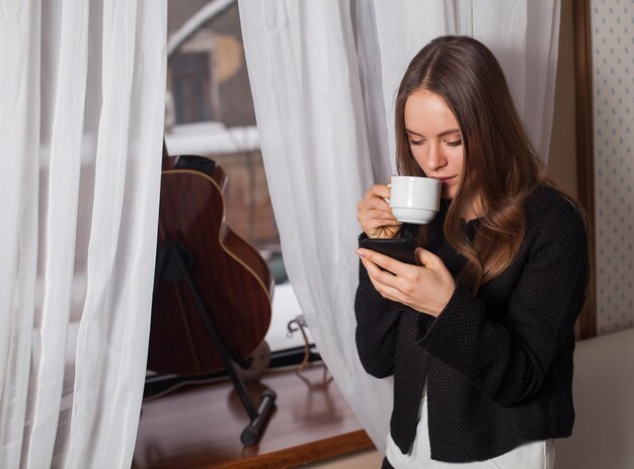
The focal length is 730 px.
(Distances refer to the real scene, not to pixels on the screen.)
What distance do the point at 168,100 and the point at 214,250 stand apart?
86 centimetres

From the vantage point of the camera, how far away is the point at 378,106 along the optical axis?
4.91ft

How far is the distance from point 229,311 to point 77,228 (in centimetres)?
57

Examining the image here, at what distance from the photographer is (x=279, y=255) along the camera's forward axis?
8.91 feet

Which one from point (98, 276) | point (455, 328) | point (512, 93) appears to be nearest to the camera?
point (455, 328)

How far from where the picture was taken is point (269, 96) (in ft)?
4.43

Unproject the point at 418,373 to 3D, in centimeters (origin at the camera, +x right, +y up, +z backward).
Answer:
(16, -22, -118)

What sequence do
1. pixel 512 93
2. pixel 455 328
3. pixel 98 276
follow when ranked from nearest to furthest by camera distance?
pixel 455 328 < pixel 98 276 < pixel 512 93

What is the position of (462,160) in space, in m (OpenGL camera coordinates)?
(0.22, 0.11, -1.11)

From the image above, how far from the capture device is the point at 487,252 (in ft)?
3.72

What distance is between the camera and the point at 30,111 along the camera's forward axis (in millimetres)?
1174

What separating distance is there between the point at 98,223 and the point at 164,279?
0.46m

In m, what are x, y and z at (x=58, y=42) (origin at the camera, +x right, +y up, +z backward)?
(-0.43, 0.32, -1.20)

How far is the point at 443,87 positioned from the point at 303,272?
1.61 ft

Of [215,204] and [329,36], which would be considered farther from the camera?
[215,204]

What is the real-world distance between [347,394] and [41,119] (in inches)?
30.9

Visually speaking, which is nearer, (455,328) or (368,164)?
(455,328)

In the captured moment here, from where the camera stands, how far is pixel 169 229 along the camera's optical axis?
1.68 m

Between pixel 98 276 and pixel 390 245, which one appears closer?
pixel 390 245

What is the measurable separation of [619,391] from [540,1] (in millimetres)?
951

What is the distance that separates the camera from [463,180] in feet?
3.70

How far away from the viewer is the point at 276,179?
1.38m

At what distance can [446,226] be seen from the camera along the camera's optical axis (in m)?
1.19
